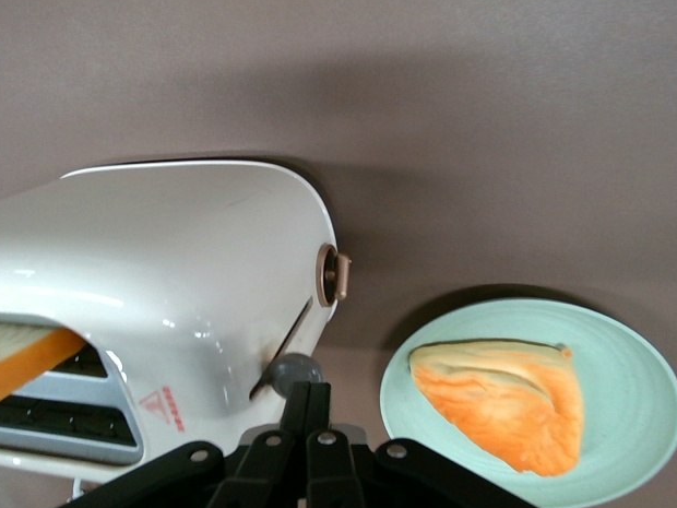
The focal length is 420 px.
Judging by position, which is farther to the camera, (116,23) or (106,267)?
(116,23)

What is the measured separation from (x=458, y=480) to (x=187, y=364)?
11.0cm

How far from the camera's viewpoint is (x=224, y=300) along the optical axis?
171 mm

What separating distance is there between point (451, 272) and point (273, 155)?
147mm

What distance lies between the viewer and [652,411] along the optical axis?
286mm

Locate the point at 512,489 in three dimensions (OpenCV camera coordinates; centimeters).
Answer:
(14.3, 19.4, 34.3)

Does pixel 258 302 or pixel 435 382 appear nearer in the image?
pixel 258 302

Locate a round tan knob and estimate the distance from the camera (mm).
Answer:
(332,275), 262 mm

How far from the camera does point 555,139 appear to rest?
0.242m

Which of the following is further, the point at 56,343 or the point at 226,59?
the point at 226,59

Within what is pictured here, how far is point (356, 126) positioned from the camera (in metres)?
0.265

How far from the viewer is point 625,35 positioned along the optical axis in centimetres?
21.4

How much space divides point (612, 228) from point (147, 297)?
26.1 cm

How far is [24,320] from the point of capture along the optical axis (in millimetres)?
173

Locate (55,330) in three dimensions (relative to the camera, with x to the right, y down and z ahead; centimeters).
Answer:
(-11.8, 3.2, 17.4)

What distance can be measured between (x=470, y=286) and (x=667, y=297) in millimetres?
122

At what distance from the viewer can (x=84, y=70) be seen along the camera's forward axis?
0.957 feet

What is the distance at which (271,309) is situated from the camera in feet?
0.634

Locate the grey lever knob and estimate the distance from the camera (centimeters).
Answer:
[294,371], 17.7 centimeters
